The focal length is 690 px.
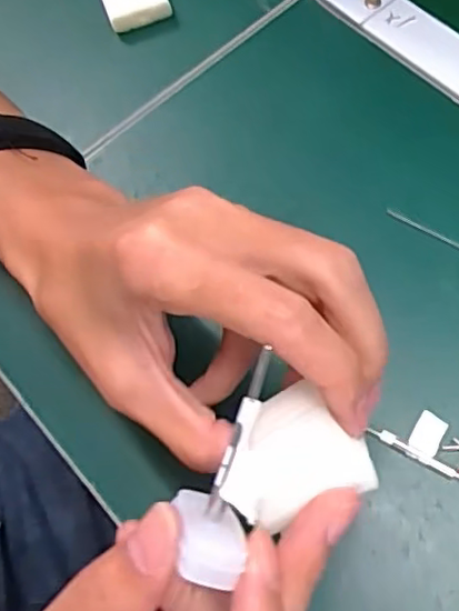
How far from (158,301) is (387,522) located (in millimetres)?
177

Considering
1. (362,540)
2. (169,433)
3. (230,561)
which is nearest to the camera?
(230,561)

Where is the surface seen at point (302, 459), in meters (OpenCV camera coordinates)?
(0.024, 0.047, 0.221)

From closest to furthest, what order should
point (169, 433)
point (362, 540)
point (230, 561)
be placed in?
point (230, 561), point (169, 433), point (362, 540)

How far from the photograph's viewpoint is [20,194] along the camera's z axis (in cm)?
29.5

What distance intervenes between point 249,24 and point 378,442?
11.41 inches

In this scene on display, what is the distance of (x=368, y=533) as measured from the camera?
324mm

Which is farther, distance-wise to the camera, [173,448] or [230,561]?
[173,448]

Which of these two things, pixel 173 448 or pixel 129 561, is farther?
pixel 173 448

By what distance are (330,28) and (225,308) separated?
1.022 feet

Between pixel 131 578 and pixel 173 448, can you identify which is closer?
pixel 131 578

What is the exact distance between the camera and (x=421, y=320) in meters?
0.36

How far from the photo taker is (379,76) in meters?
0.42

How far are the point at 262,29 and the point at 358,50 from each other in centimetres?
6.9

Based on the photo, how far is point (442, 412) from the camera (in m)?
0.34

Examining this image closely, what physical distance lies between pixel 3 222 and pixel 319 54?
0.821 ft

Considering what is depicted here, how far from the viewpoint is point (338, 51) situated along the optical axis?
43.6 centimetres

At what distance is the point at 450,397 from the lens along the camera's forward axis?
0.34 metres

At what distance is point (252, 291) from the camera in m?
0.20

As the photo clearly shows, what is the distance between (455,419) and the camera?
332mm

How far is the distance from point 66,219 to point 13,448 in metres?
0.35

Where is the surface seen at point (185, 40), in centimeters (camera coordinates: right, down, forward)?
(-3.1, -18.4, 46.5)

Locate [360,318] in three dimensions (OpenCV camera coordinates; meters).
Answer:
(0.041, 0.004, 0.211)
